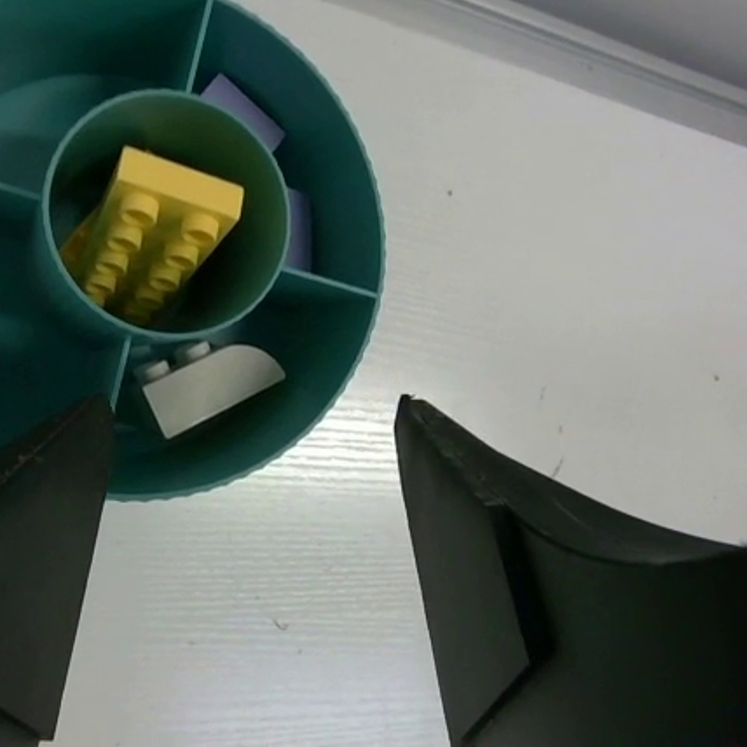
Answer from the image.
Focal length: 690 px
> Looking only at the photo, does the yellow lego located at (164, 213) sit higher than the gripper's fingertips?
Yes.
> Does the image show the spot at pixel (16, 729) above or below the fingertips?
Below.
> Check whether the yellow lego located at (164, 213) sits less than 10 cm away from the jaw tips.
Yes.
